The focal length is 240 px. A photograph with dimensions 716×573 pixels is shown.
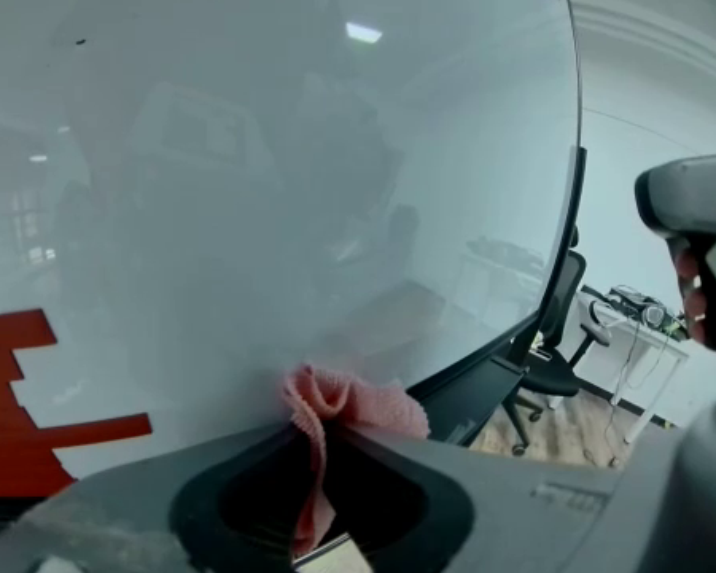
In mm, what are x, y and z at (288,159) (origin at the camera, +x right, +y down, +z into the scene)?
(-19, -37, 63)

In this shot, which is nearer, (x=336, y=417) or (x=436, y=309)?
(x=336, y=417)

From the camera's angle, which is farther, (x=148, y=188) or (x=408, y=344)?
(x=408, y=344)

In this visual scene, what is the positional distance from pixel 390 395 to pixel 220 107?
0.13 meters

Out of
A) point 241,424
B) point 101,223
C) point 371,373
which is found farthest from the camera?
point 371,373

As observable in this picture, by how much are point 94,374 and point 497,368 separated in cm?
28.7

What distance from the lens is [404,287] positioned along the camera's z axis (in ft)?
0.43

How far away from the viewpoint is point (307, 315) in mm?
103

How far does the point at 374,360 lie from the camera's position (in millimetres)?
134

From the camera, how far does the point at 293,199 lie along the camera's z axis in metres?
0.07

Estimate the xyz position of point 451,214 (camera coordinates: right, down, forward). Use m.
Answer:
(0.050, -0.038, 0.127)

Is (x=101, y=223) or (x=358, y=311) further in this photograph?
(x=358, y=311)

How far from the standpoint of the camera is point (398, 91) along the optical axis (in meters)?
0.08

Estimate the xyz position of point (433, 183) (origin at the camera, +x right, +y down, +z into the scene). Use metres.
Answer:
(0.036, -0.048, 0.110)

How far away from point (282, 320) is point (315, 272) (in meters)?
0.03

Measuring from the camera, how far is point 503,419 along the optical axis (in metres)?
1.22

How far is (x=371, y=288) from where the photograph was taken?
0.391 feet

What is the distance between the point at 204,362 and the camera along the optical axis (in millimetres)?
76

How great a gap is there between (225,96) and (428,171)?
8.8 centimetres

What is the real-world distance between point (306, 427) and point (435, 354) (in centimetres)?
11.1

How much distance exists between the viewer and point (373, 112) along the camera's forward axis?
7.6cm

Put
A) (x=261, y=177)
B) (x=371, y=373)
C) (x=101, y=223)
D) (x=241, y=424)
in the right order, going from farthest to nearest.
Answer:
(x=371, y=373)
(x=241, y=424)
(x=261, y=177)
(x=101, y=223)

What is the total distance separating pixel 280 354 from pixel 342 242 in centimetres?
5.5
